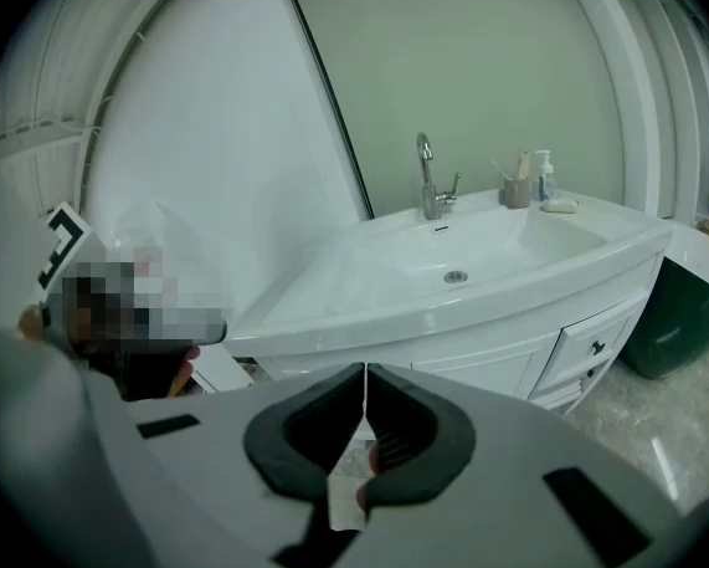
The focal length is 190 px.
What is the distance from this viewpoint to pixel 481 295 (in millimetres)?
198

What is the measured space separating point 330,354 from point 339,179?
57.0 cm

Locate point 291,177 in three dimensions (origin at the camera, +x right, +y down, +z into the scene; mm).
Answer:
(-243, -398, 632)

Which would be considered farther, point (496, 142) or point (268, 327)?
point (496, 142)

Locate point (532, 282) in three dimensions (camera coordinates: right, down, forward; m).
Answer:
(0.220, 0.001, 0.178)

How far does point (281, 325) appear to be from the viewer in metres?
0.295

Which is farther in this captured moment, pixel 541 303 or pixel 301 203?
pixel 301 203

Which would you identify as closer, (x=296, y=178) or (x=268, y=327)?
(x=268, y=327)

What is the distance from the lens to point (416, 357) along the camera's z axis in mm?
300

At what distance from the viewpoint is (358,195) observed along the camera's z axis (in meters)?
0.699

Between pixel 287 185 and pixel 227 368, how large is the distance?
1.251m

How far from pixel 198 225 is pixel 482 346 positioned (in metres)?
1.269

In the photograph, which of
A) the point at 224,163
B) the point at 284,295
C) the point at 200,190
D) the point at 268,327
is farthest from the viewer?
the point at 200,190

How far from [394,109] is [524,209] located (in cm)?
60.4

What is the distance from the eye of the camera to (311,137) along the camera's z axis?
1.797 ft

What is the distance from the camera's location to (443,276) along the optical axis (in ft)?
1.700

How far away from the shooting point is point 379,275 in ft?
1.904

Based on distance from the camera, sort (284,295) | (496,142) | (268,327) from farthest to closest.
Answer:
(496,142) > (284,295) > (268,327)

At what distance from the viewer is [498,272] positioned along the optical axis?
1.411 ft

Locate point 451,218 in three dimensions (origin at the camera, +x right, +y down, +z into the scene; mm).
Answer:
(303, -206, 524)

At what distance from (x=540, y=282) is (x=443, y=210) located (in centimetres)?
45.1

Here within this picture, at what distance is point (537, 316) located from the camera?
0.216 metres

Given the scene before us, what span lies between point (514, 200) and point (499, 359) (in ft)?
1.620
